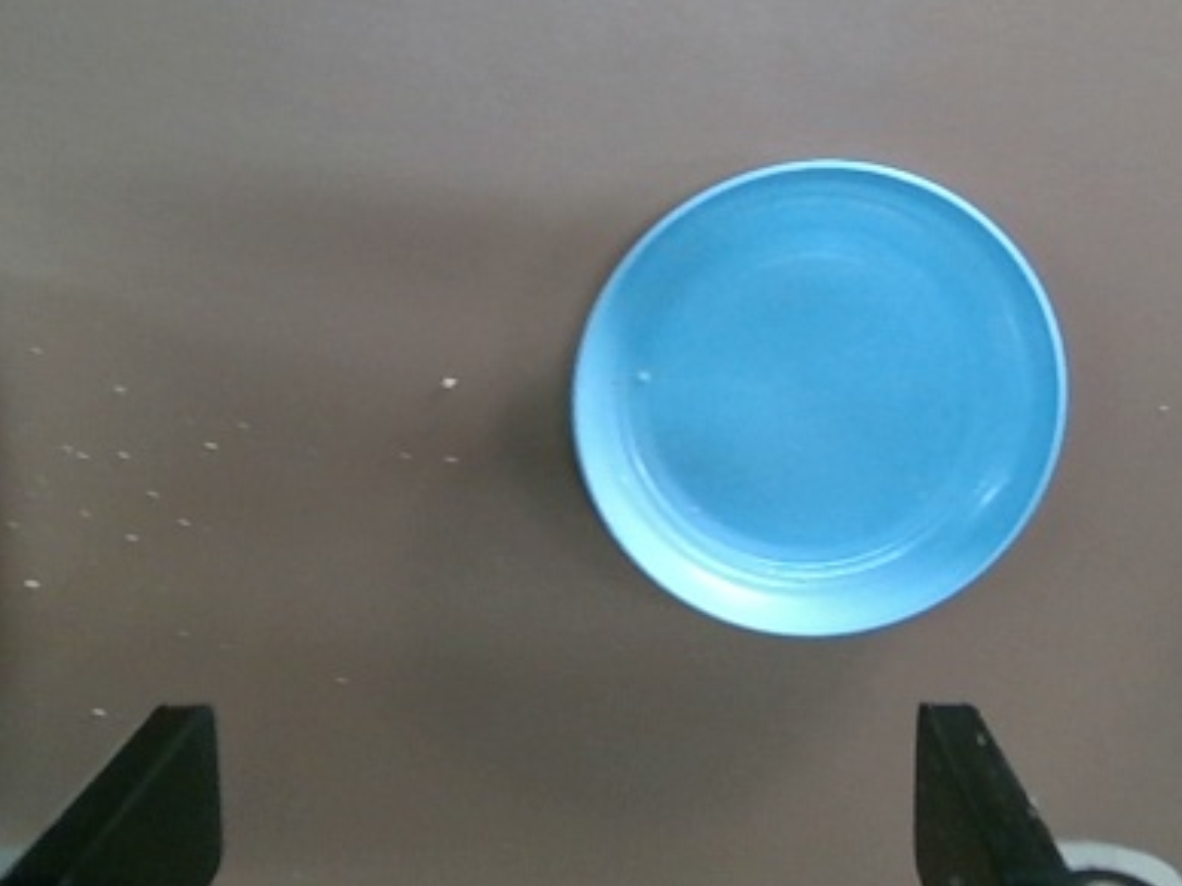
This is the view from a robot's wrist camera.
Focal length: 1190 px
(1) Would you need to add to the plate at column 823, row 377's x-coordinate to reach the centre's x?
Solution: No.
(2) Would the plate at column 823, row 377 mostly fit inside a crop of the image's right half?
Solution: Yes.
